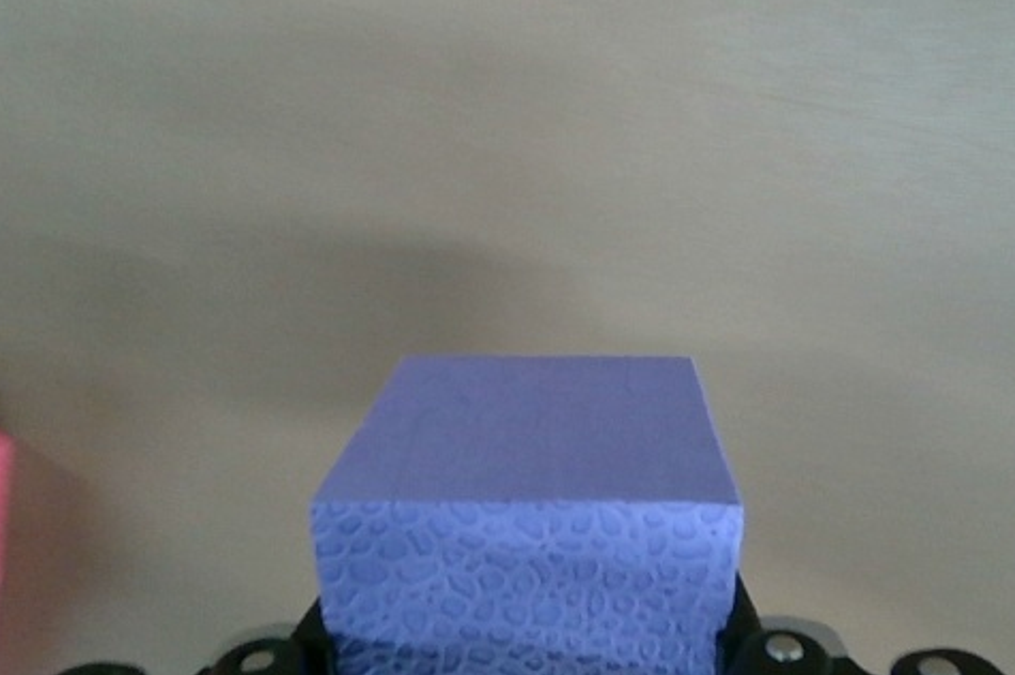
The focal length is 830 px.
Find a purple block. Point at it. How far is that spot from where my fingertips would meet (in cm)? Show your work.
Where the fingertips would meet: pixel (540, 569), depth ~ 16.4 cm
Purple block: pixel (526, 520), depth ~ 11.6 cm
Ahead = object depth - fingertip depth = 11.6 - 16.4 = -4.8 cm
Right of the fingertips ~ 0.1 cm
Down from the fingertips ~ -2.5 cm
Total distance = sqrt(ahead**2 + right**2 + down**2) = sqrt((-4.8)**2 + 0.1**2 + (-2.5)**2) = 5.4 cm
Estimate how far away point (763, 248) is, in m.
0.269
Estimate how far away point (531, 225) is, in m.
0.267
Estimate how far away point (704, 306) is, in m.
0.273
